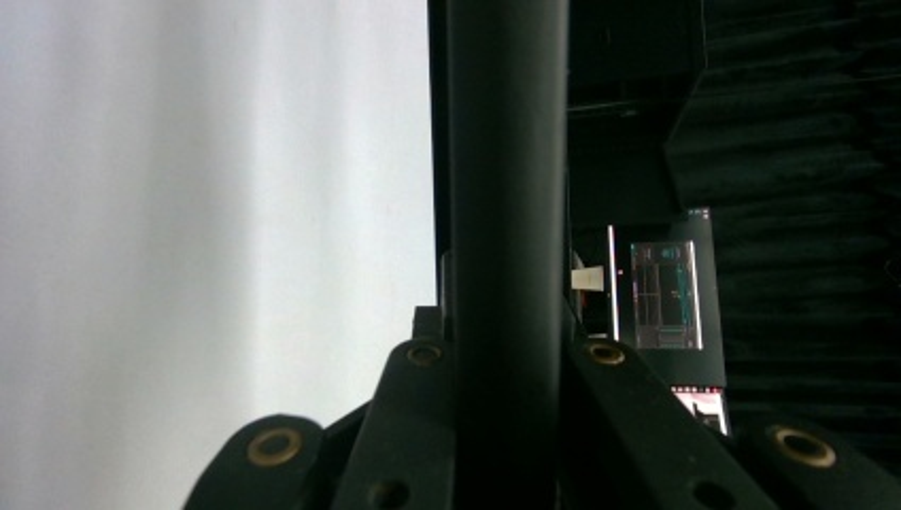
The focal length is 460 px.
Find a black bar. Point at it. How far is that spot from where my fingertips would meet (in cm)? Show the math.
Where the fingertips would meet: pixel (486, 281), depth: about 11.2 cm
Black bar: pixel (508, 32), depth: about 4.8 cm
Ahead = object depth - fingertip depth = 4.8 - 11.2 = -6.4 cm
Right of the fingertips: about -0.3 cm
Down from the fingertips: about -3.0 cm
Total distance = sqrt(ahead^2 + right^2 + down^2) = sqrt((-6.4)^2 + (-0.3)^2 + (-3.0)^2) = 7.1 cm
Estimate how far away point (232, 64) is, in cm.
18.3
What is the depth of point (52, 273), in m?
0.117
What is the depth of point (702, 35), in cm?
158.3
